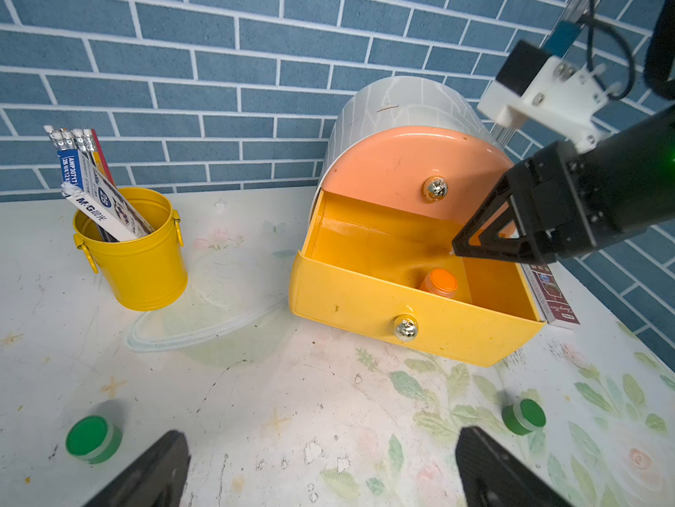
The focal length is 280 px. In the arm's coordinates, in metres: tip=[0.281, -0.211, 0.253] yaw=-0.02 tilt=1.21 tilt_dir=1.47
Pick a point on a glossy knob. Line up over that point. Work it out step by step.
Glossy knob: pixel (406, 328)
Spot straight below the gripper: (271, 505)
Offset right in the picture ≈ 0.095 m
Offset up in the picture ≈ 0.106 m
Picture right, in the arm's axes = (cos(yaw), sin(yaw)) = (cos(-0.02), sin(-0.02)) = (1.000, -0.020)
Picture up, in the arm's axes = (-sin(yaw), cos(yaw)) = (0.020, 1.000)
Move = offset right × picture right + offset up × picture up = 0.095 × (1.000, -0.020) + 0.106 × (0.020, 1.000) = (0.097, 0.104) m
New position = tip + move = (0.281, -0.211) + (0.097, 0.104) = (0.378, -0.107) m
Distance to move = √(0.097² + 0.104²) = 0.142 m
Lined up already (within 0.02 m)? 0.142 ≥ 0.02, so no
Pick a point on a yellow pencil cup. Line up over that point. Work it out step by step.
Yellow pencil cup: pixel (142, 265)
Spot straight below the gripper: (271, 505)
Offset right in the picture ≈ -0.174 m
Offset up in the picture ≈ 0.196 m
Picture right, in the arm's axes = (cos(yaw), sin(yaw)) = (cos(-0.02), sin(-0.02)) = (1.000, -0.020)
Picture up, in the arm's axes = (-sin(yaw), cos(yaw)) = (0.020, 1.000)
Move = offset right × picture right + offset up × picture up = -0.174 × (1.000, -0.020) + 0.196 × (0.020, 1.000) = (-0.170, 0.199) m
New position = tip + move = (0.281, -0.211) + (-0.170, 0.199) = (0.111, -0.012) m
Distance to move = √((-0.170)² + 0.199²) = 0.262 m
Lined up already (within 0.02 m)? 0.262 ≥ 0.02, so no
